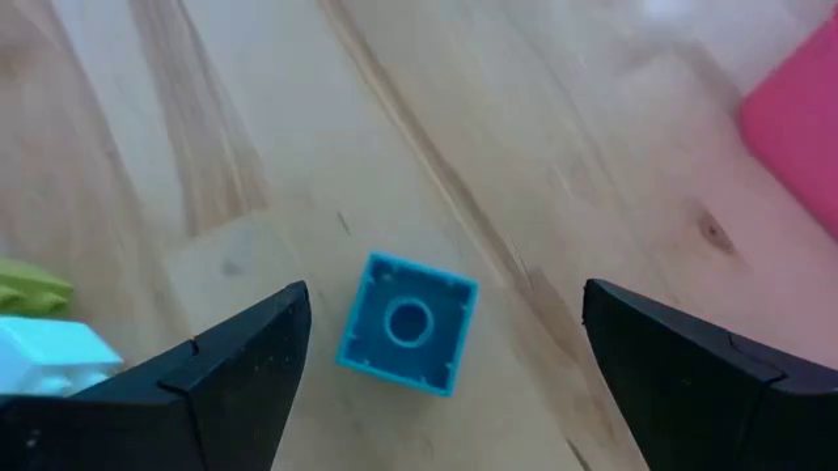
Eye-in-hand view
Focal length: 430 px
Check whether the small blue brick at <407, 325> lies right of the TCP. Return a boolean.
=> False
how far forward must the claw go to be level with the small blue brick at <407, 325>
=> Approximately 0.7 cm.
